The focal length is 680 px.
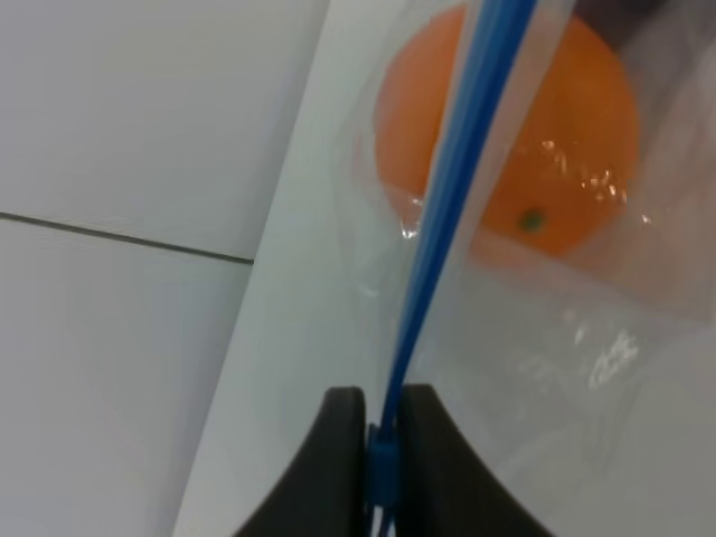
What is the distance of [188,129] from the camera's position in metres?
0.460

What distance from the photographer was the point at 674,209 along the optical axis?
21.5 centimetres

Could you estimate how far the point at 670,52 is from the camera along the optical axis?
0.224 m

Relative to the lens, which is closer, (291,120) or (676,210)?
(676,210)

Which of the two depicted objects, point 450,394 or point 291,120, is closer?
point 450,394

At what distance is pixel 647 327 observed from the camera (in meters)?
0.214

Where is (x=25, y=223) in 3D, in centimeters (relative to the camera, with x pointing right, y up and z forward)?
(-21.2, 2.6, 44.1)

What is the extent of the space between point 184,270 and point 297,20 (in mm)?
189

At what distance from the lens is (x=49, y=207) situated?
444 mm

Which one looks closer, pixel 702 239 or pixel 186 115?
pixel 702 239

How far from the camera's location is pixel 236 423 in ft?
1.466

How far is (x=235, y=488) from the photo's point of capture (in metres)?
0.432

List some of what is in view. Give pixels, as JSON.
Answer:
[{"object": "orange fruit", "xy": [536, 133]}, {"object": "strip", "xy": [449, 201]}]

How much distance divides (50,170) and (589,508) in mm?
373

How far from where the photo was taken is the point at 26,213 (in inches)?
17.34

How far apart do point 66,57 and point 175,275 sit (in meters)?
0.155

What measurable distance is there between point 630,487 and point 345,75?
0.284 metres

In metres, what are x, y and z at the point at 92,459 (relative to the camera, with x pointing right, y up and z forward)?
(-0.190, -0.140, 0.495)
